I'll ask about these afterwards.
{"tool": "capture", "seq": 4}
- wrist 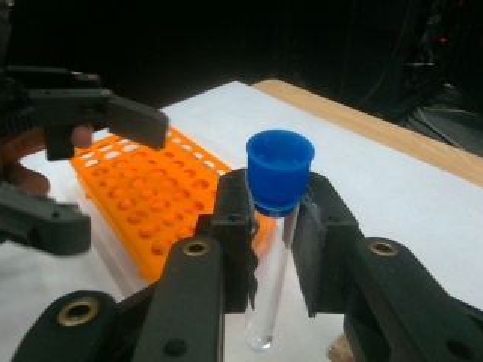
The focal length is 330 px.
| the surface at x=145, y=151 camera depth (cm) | 37.2 |
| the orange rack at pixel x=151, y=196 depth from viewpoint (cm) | 31.4 |
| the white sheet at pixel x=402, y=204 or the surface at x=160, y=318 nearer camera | surface at x=160, y=318 |
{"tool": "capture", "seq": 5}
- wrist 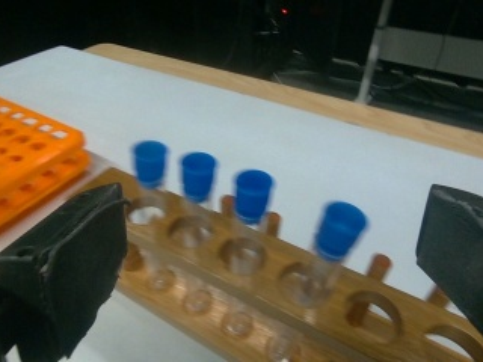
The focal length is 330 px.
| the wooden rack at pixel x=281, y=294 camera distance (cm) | 13.7 |
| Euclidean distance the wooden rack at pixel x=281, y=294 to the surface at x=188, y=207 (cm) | 5.7 |
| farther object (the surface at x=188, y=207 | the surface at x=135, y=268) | surface at x=135, y=268 |
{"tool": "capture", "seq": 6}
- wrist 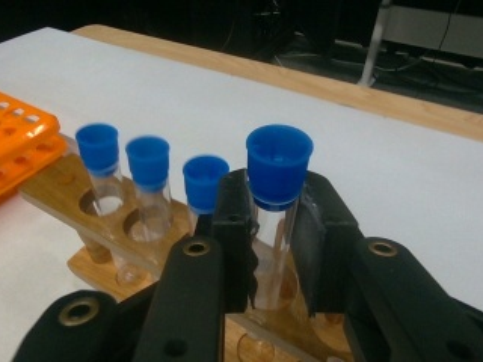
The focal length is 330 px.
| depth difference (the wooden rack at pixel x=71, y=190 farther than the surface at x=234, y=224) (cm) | 8.9 |
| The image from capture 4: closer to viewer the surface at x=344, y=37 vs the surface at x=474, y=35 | surface at x=344, y=37 |
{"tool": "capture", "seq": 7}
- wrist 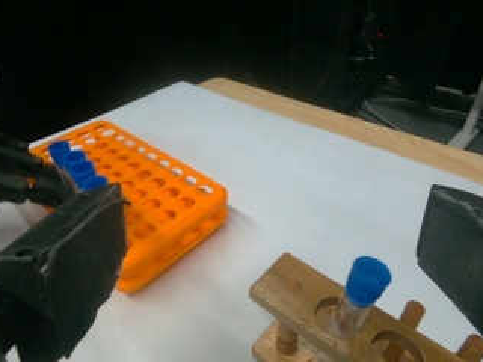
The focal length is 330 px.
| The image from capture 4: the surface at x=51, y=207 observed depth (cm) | 13.0 |
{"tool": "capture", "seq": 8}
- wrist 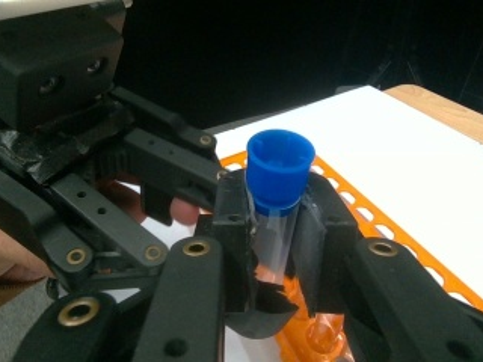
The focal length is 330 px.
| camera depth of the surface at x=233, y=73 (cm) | 111.3 |
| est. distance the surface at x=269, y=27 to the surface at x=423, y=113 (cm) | 78.2 |
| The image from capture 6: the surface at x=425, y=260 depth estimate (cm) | 23.3 |
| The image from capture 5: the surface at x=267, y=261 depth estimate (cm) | 14.9 |
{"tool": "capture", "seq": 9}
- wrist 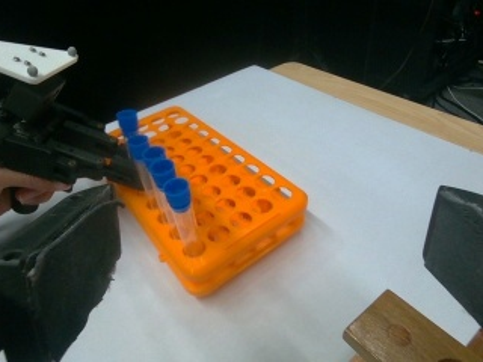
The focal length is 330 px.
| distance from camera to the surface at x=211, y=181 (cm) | 30.6 |
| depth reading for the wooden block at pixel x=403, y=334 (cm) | 15.2 |
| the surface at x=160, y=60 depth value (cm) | 116.0 |
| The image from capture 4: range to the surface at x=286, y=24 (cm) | 146.5 |
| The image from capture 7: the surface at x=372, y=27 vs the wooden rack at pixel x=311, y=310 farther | surface at x=372, y=27 |
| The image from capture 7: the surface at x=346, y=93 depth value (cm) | 172.7 |
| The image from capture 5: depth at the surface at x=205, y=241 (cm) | 15.7 |
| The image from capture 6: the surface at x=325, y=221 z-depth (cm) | 7.4 |
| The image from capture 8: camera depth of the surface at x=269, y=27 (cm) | 110.6 |
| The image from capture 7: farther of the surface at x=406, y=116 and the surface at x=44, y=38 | surface at x=406, y=116 |
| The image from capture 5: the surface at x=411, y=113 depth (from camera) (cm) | 165.7 |
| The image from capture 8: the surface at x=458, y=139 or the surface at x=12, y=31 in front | surface at x=12, y=31 |
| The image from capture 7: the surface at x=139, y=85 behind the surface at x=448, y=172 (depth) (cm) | 93.5 |
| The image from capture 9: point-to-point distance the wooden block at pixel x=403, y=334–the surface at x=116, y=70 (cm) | 111.5 |
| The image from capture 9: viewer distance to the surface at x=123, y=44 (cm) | 103.9 |
